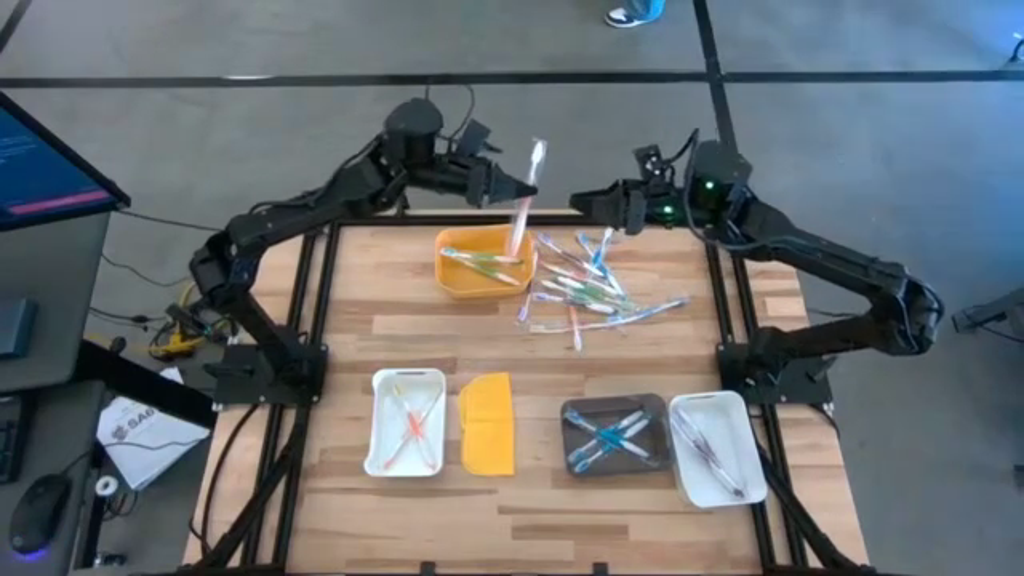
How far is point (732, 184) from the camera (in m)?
0.637
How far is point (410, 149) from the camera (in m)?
0.703
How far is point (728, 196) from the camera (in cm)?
66.1
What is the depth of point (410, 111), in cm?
69.0
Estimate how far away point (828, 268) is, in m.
0.659
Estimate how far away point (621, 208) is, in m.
0.680
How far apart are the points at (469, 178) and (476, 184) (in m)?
0.012
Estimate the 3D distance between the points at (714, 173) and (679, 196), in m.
0.080
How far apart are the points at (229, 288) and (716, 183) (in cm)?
64.3
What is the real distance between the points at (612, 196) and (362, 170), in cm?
35.3
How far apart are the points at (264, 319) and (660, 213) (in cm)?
62.5
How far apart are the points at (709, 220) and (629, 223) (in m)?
0.132
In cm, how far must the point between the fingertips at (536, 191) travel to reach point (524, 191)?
2.2
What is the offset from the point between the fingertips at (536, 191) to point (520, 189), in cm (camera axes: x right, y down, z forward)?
-2.5, 0.0, -1.2
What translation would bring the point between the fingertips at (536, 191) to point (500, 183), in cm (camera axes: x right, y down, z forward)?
-5.6, -0.9, -1.7
